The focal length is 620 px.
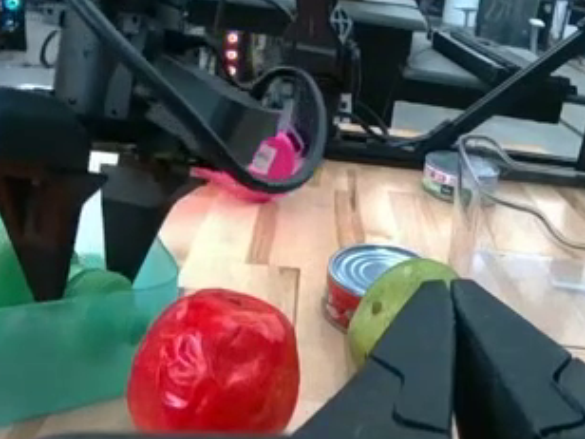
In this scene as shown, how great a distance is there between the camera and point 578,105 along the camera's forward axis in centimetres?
105.5

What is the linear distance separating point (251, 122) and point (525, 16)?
3907 mm

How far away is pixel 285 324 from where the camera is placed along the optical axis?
30.5 cm

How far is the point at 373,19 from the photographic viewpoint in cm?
103.7

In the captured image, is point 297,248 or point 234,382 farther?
point 297,248

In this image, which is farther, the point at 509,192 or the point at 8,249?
the point at 509,192

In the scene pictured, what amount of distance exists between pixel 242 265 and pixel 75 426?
0.193 metres

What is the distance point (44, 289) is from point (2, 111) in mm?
103

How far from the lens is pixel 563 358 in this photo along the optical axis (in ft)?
0.233

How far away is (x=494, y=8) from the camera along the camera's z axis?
3777 mm

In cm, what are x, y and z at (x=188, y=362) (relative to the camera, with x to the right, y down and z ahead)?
(-4.3, 6.1, 27.9)

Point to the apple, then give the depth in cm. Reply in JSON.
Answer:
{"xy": [215, 362], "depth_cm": 27.8}

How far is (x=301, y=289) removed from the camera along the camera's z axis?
0.464 m

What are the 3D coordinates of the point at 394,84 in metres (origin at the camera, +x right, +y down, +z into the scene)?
(0.183, -0.242, 1.083)

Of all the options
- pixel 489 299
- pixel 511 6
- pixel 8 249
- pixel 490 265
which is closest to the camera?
pixel 489 299

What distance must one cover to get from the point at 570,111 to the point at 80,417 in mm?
1003

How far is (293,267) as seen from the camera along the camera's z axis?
495mm

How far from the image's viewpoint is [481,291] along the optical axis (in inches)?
3.81
